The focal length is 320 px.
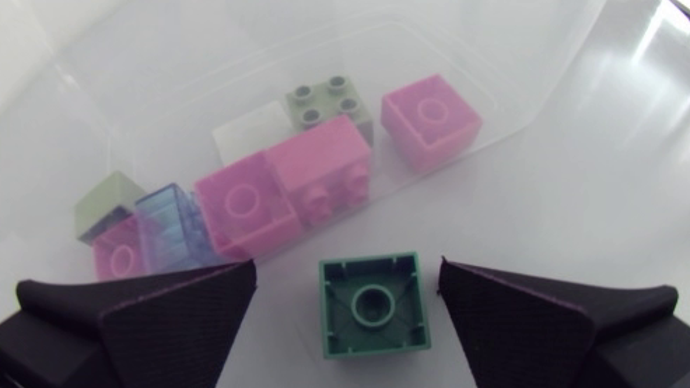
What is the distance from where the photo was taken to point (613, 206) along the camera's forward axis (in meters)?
0.119

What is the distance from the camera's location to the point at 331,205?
121 mm

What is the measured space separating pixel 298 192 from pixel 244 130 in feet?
0.231

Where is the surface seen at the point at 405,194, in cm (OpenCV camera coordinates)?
(2.5, 0.0, 13.3)

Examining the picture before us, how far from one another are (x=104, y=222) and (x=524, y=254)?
0.172 m

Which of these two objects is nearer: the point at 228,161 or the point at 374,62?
the point at 228,161

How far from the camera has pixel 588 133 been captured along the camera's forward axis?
14.2 centimetres

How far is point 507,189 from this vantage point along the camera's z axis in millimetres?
130

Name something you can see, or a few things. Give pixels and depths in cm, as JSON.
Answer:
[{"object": "dark green brick", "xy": [371, 304], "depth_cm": 9.4}]

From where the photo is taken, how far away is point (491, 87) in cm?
16.3

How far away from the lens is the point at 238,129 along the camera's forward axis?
6.22 inches

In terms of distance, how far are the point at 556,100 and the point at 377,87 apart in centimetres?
11.2

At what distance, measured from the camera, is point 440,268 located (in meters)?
0.108

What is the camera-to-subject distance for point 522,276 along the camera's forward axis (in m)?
0.067

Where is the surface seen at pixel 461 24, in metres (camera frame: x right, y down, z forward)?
(0.086, -0.125, 0.200)

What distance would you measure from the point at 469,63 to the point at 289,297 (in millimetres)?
167

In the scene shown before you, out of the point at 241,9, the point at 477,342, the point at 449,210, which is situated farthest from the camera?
the point at 241,9

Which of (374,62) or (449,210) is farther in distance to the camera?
(374,62)
